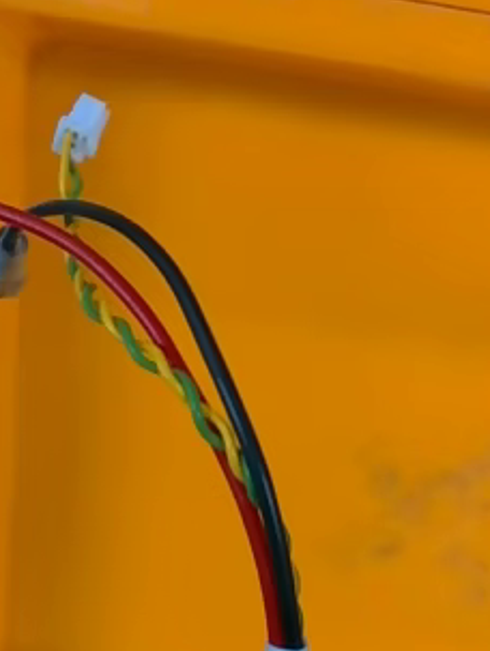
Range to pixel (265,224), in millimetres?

about 274 mm

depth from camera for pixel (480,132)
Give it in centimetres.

about 25.9 cm

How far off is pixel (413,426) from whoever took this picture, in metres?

about 0.287 m

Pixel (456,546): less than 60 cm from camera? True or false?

true

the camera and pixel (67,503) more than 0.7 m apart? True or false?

false

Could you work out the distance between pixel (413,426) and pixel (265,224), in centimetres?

about 8.5 cm

